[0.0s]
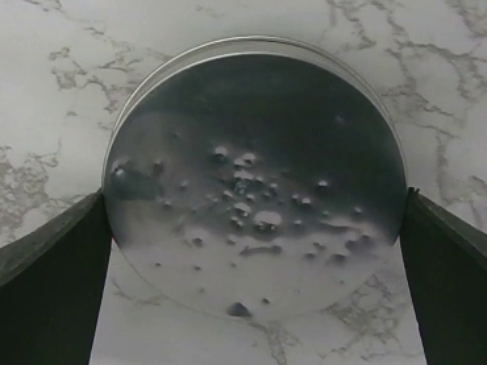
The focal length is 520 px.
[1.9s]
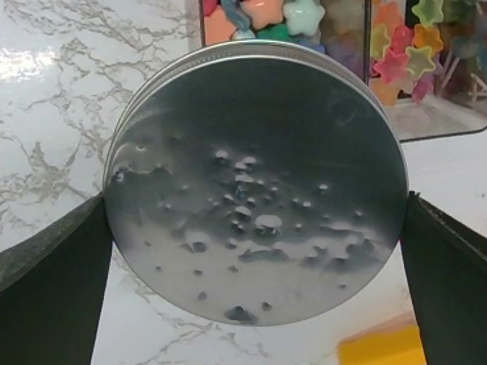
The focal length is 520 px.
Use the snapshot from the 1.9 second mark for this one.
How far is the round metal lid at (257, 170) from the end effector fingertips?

It measures 22 mm.

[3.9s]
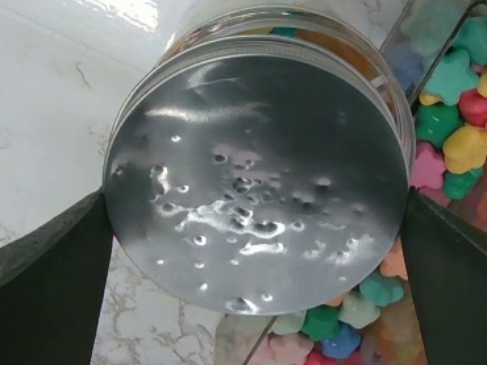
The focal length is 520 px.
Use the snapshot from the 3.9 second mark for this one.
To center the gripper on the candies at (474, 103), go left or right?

right

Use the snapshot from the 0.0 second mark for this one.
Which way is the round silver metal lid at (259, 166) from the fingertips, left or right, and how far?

Estimate: 1 mm right.

